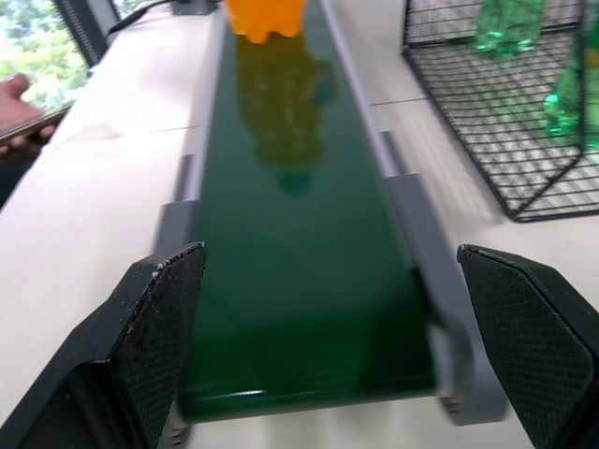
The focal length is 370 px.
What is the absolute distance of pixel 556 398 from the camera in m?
0.06

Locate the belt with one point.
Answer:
(299, 234)

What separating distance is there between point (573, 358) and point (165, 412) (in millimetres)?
74

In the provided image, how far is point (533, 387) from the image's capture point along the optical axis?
0.07m

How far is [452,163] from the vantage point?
0.27 m

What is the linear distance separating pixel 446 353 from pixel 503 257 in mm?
46

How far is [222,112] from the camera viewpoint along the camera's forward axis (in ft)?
0.74

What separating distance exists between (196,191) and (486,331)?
0.14 m

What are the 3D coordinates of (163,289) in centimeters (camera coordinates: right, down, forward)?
(-2.7, 1.2, 7.3)

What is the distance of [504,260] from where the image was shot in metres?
0.08

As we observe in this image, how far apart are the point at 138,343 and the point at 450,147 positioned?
0.27 m

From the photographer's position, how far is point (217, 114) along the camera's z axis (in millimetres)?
225

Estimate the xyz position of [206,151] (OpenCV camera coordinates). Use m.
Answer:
(-0.051, -0.041, 0.201)

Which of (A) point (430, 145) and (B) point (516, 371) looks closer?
(B) point (516, 371)

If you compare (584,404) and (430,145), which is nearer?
(584,404)

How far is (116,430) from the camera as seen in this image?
63 millimetres

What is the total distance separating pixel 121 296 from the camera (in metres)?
0.07

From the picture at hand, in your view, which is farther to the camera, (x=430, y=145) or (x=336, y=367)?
(x=430, y=145)
